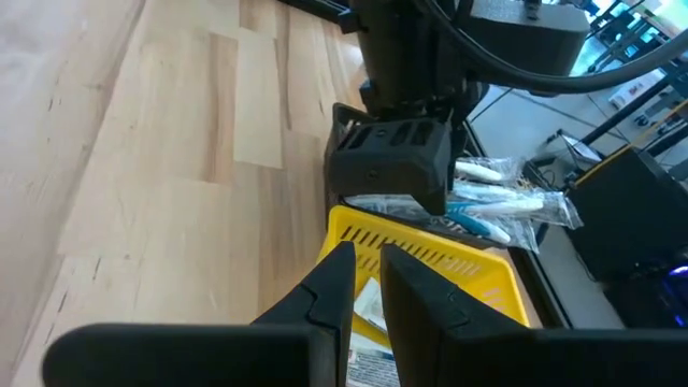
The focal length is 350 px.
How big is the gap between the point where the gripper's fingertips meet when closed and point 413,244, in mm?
145

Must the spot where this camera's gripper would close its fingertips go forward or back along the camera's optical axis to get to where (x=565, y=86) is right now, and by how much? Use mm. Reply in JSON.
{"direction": "forward", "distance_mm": 38}

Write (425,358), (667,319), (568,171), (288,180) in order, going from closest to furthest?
(425,358), (288,180), (667,319), (568,171)

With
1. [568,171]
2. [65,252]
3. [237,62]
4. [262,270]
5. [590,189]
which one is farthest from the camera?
[568,171]

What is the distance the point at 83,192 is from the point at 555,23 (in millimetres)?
275

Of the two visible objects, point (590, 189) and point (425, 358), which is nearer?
point (425, 358)

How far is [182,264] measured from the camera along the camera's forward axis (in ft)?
0.696

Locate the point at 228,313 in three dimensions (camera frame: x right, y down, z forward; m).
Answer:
(-0.068, 0.071, 0.208)

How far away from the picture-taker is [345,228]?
0.760 feet

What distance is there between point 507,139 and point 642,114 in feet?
4.367

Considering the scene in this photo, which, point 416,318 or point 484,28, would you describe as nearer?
point 416,318

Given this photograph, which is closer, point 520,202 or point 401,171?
point 401,171

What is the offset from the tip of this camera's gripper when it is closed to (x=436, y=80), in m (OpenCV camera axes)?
(0.041, -0.080, 0.078)

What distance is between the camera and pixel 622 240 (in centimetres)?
191.9

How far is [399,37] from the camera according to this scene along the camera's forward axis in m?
0.177

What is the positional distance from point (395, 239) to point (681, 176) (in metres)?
2.708

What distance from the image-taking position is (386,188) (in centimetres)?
15.9

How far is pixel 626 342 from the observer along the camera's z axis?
0.034m

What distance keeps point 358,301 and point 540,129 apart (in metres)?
3.441

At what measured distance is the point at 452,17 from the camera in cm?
17.0

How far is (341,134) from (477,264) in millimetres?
150

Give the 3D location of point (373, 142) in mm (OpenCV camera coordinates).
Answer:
(15, -24, 161)

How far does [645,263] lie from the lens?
1.850 meters

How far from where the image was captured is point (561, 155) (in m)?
2.755

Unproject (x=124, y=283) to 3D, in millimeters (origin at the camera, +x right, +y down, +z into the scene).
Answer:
(-121, 49, 192)

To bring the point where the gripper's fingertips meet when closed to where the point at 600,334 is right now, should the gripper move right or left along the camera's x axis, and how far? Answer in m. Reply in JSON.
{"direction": "right", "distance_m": 0.016}

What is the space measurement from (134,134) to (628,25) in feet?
15.763
